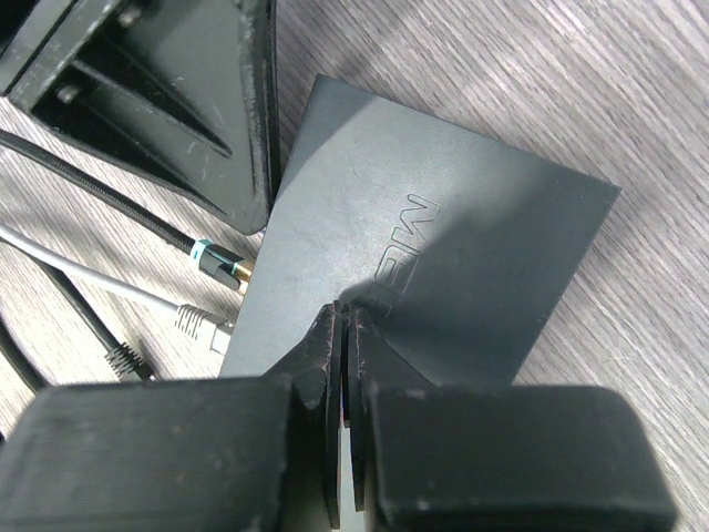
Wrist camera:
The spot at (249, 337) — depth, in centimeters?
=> About 16.7 cm.
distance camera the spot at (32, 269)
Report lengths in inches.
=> Close to 9.6 in.
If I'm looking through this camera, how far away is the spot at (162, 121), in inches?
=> Estimated at 5.0 in.
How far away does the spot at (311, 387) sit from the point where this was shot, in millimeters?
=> I'd say 80 mm.
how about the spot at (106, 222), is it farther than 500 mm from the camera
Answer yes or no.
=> No.
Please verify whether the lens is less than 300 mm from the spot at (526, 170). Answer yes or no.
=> Yes.
